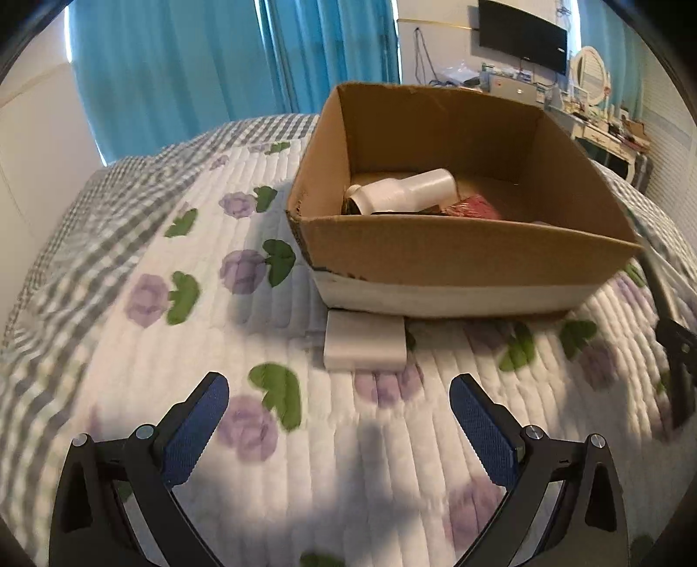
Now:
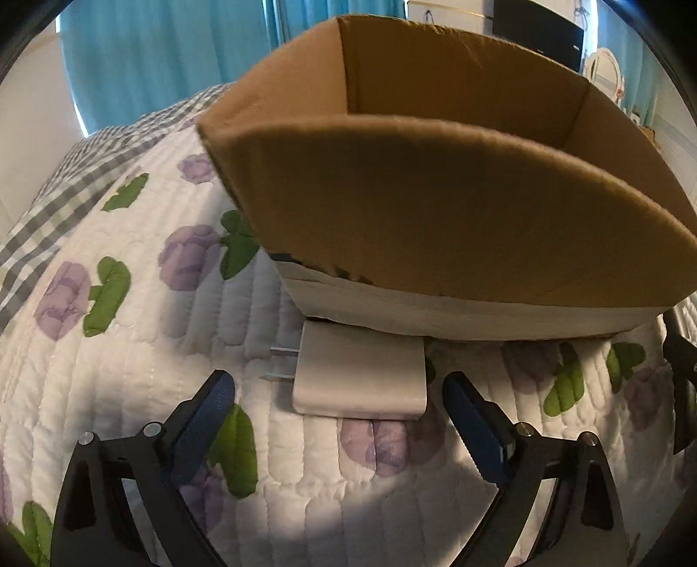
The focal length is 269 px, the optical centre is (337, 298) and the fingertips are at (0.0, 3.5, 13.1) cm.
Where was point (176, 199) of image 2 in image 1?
[224, 230]
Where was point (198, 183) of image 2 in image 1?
[239, 218]
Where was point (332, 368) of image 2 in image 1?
[347, 339]
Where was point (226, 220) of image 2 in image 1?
[267, 246]
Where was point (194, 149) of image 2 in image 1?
[228, 188]
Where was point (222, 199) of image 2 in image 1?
[261, 230]
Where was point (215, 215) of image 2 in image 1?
[257, 242]
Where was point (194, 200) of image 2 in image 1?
[238, 231]
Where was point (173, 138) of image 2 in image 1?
[208, 177]
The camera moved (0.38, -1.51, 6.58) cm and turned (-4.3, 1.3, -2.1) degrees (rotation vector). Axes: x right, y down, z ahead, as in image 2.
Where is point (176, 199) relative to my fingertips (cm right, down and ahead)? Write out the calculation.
Match in image 1: (224, 230)
Lens distortion: too large to triangulate
Depth by eye ≈ 14.8 cm
Right of the camera ≈ -10.8 cm
Down from the camera ≈ -6.6 cm
From the fingertips = (right, down, depth) - fingertips = (-10.8, -6.6, 14.8) - (0.0, 3.5, 13.1) = (-10.8, -10.1, 1.7) cm
Would closing now pinch that exact spot? no
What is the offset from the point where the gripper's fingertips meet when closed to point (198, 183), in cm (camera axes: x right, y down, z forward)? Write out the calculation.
Match in image 1: (239, 218)
Lens distortion: too large to triangulate
Depth by eye ≈ 15.9 cm
Right of the camera ≈ -9.8 cm
Down from the camera ≈ -8.1 cm
From the fingertips = (right, down, depth) - fingertips = (-9.8, -8.1, 15.9) - (0.0, 3.5, 13.1) = (-9.8, -11.6, 2.8) cm
Would closing now pinch that exact spot? no
